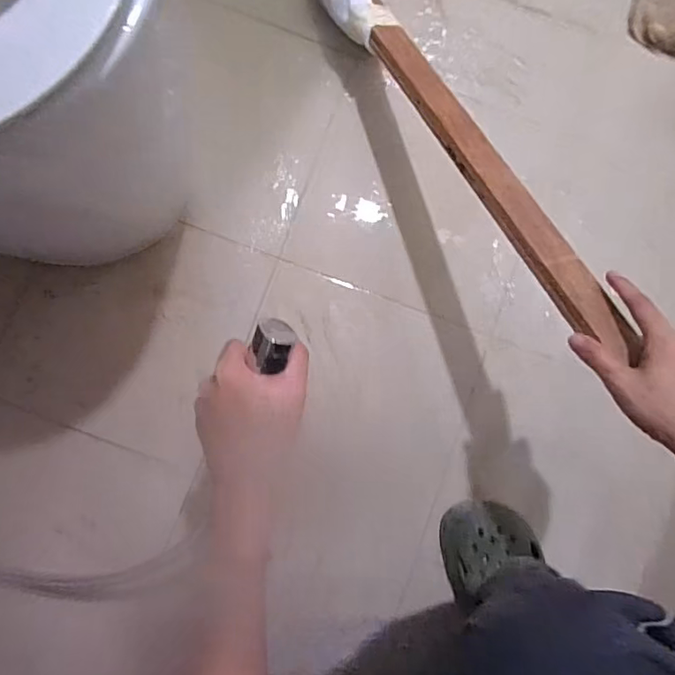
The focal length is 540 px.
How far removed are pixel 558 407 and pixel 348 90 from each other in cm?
50.3

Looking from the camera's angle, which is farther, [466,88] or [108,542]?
[466,88]

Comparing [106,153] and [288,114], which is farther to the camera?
[288,114]

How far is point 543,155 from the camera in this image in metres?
0.80

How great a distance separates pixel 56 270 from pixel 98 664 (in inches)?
22.18

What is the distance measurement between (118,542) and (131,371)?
21.4 cm

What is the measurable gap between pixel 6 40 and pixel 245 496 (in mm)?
321

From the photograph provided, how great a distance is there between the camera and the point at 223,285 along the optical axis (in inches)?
28.10

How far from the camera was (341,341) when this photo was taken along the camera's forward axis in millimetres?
717

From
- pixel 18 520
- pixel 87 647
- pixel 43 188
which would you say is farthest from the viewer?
pixel 87 647

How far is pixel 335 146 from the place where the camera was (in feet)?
2.44

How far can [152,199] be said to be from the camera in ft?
2.28

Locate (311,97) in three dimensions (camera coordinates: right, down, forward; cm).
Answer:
(-3.6, -32.7, 74.4)

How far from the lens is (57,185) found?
0.63 meters

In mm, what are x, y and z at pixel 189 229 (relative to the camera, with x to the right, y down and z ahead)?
(-197, -144, 715)

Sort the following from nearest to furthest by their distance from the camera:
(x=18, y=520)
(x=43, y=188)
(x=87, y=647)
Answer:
(x=43, y=188) → (x=18, y=520) → (x=87, y=647)

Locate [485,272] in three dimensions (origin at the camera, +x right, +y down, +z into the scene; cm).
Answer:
(19.5, -8.6, 73.3)

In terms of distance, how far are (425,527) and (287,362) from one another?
404 millimetres

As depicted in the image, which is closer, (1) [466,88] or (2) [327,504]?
(2) [327,504]

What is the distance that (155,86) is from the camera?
658mm

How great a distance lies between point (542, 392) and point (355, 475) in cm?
26.2

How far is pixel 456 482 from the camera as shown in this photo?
710mm

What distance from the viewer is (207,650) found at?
32.6 centimetres
